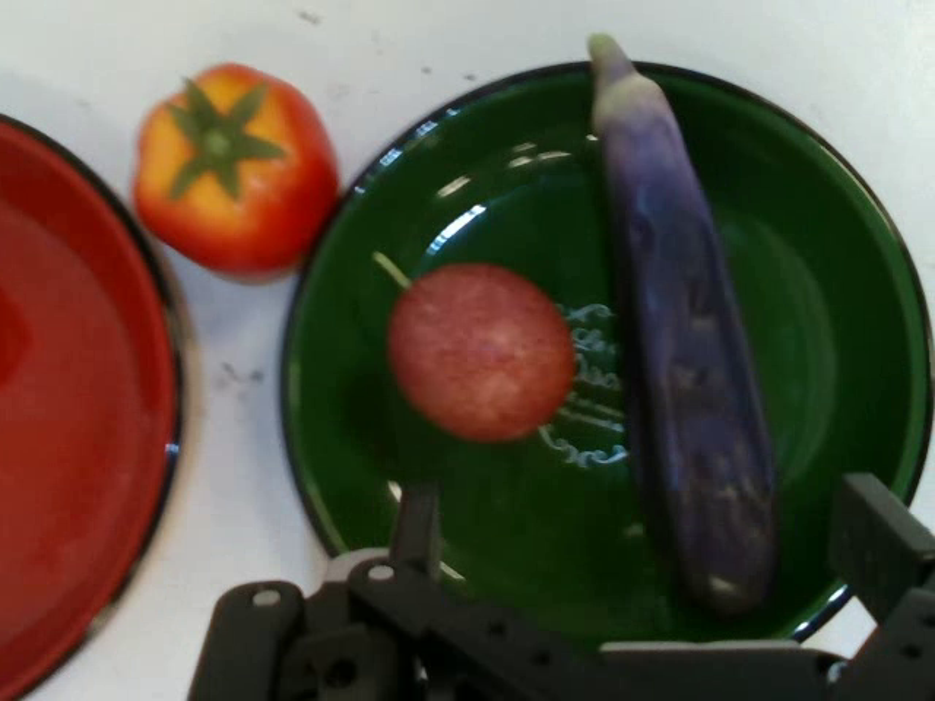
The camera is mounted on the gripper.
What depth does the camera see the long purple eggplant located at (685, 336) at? 299mm.
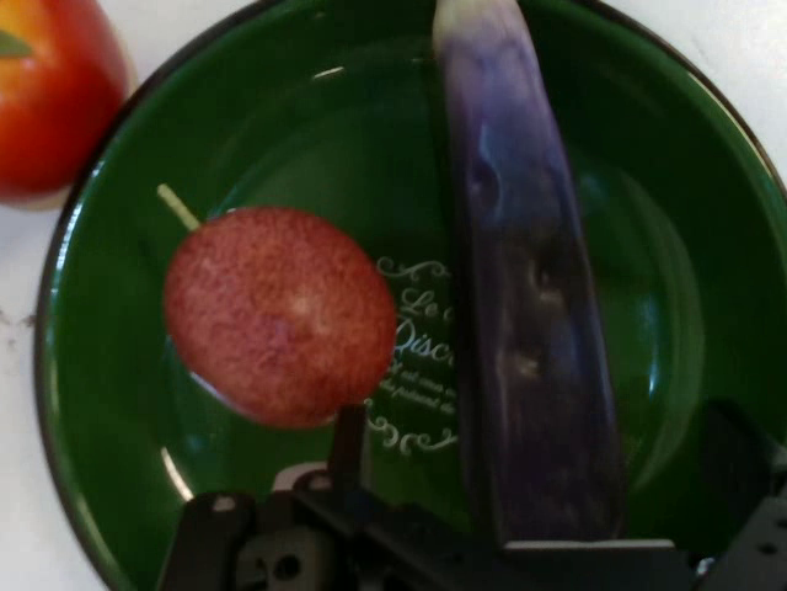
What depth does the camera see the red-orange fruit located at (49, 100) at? 205mm.
